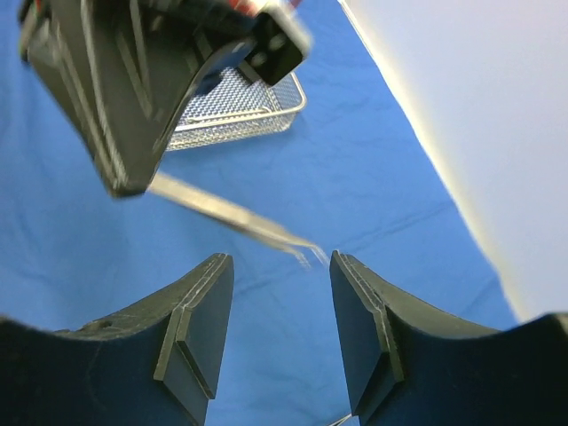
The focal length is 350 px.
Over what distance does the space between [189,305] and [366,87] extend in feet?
2.327

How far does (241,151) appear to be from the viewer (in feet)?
1.795

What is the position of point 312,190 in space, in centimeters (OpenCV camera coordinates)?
(5.0, -3.5, 56.6)

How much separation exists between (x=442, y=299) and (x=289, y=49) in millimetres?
498

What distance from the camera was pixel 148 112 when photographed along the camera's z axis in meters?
0.142

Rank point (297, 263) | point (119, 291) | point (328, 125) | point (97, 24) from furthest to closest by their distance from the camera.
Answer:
point (328, 125) > point (297, 263) > point (119, 291) > point (97, 24)

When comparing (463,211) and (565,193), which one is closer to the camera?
(565,193)

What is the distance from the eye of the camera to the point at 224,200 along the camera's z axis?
50.5 cm

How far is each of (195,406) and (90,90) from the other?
0.371 feet

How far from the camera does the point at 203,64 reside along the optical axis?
0.169 metres

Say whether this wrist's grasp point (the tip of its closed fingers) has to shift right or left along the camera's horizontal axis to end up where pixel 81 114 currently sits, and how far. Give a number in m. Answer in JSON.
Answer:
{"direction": "left", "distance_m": 0.073}

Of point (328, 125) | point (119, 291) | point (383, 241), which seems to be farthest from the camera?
point (328, 125)

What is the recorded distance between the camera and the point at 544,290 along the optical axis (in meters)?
0.594

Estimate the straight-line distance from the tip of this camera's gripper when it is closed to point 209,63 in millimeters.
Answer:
100

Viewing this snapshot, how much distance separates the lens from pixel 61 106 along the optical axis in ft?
0.454

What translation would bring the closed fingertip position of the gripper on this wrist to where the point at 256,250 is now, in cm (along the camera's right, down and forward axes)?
(-3.2, 3.6, 34.4)

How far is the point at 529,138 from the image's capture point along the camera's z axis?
55.8 cm

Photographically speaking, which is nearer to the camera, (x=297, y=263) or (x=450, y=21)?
(x=297, y=263)

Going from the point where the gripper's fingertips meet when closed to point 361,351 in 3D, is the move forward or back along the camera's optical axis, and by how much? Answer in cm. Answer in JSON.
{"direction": "back", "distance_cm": 5.4}

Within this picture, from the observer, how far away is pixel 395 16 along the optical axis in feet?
2.369

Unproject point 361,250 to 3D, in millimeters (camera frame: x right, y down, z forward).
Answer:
(126, 62, 555)

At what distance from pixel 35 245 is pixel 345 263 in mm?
415

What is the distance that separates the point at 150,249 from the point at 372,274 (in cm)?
38.8

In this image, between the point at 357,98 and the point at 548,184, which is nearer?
the point at 548,184

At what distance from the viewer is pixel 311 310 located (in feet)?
1.601

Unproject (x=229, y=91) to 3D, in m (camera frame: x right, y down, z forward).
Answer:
(-0.087, -0.199, 0.579)

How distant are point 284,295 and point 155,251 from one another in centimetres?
18.1
